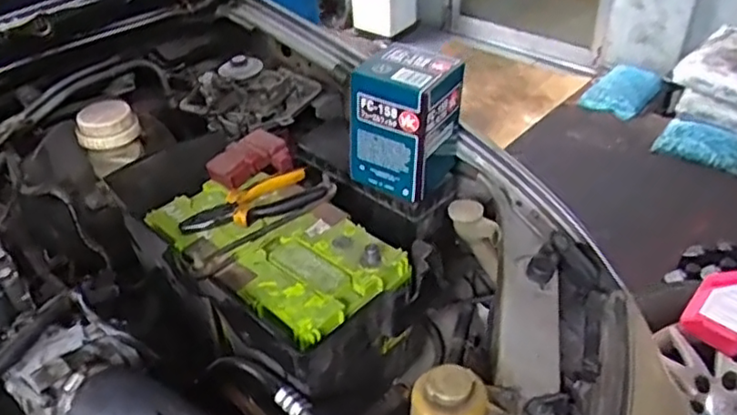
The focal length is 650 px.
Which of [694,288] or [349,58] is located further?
[694,288]

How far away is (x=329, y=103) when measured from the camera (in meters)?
0.978

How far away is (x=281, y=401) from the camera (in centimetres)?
65.4

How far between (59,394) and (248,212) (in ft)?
0.896

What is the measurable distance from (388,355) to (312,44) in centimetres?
47.3

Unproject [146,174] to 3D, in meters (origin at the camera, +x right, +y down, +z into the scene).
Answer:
(-0.272, -0.041, 0.800)

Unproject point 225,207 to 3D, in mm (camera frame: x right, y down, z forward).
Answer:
(-170, 1, 773)

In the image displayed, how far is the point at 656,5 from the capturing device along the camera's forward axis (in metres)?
2.535

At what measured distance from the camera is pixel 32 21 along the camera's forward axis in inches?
34.66

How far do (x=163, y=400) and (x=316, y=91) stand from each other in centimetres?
53.5

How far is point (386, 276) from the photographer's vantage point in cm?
71.6

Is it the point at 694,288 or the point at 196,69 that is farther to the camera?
the point at 694,288

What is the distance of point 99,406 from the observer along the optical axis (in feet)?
1.953

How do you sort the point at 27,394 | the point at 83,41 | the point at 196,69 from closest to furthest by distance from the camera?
the point at 27,394 < the point at 83,41 < the point at 196,69

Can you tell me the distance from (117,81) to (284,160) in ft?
1.030

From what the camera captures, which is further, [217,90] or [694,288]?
[694,288]

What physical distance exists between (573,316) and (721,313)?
1.158 m

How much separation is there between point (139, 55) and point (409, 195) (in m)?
0.482

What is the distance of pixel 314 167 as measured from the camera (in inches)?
35.54

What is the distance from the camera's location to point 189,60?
1.058 meters

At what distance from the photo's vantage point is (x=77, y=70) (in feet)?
3.001

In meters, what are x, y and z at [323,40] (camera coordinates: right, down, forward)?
(-0.067, -0.250, 0.974)

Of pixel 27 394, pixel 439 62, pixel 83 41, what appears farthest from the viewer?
pixel 83 41
